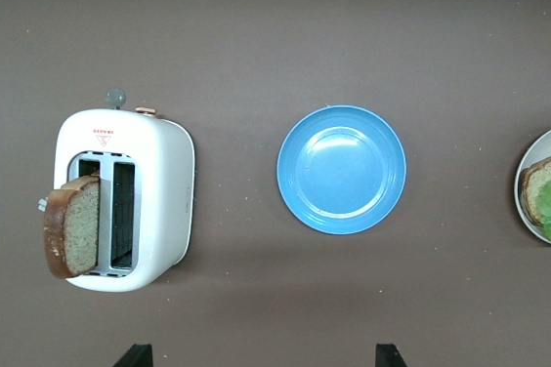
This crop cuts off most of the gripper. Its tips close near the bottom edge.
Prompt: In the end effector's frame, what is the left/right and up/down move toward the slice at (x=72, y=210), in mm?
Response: 217 mm to the left, 41 mm up

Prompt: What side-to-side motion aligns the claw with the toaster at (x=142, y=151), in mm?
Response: 163 mm to the left

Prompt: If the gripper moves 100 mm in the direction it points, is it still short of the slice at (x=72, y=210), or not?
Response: yes

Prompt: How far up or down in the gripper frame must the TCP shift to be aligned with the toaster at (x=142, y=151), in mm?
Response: 105 mm up

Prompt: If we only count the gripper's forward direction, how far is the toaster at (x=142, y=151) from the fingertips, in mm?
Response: 287 mm

